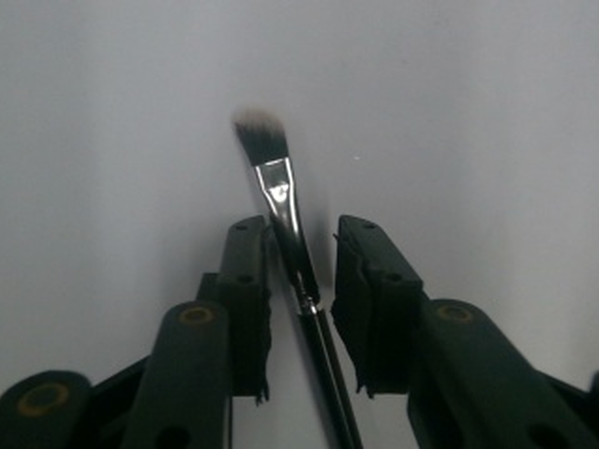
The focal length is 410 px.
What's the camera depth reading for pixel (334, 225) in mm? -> 113 millimetres
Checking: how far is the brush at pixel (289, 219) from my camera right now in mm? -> 96 millimetres
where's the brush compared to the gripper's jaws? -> between the two jaws
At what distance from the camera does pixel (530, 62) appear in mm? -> 119 millimetres
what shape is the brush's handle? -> long, thin and straight
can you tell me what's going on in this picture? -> a small brush with dark, pale-tipped bristles and a shiny metal collar is lying on a plain greyish surface. a black gripper is reaching in from the bottom with its jaws open on either side of it.
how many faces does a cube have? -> a cube has six faces.
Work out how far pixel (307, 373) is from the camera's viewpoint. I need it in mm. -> 106 millimetres
